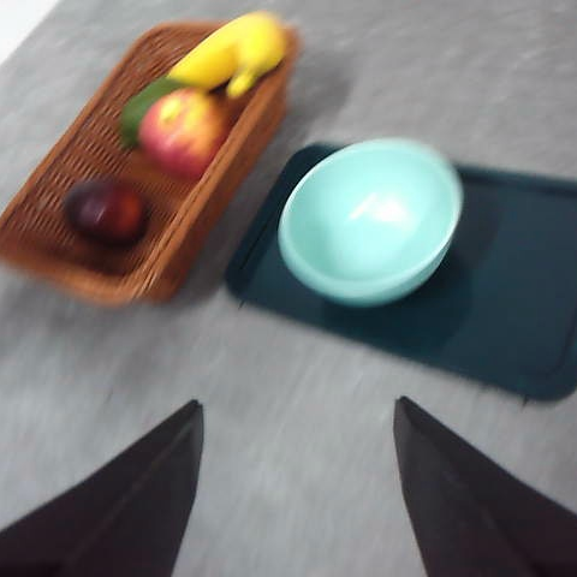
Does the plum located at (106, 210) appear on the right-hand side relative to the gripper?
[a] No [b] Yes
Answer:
[a]
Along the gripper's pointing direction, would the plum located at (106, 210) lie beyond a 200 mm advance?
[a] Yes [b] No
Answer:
[a]
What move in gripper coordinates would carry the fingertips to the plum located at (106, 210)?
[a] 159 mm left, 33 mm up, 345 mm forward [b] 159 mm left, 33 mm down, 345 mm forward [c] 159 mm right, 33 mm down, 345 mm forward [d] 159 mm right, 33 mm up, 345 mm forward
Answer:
[b]
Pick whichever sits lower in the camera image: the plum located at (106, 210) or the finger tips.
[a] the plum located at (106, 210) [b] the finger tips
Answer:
[b]
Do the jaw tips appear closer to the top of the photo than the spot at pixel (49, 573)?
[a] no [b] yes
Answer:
[b]
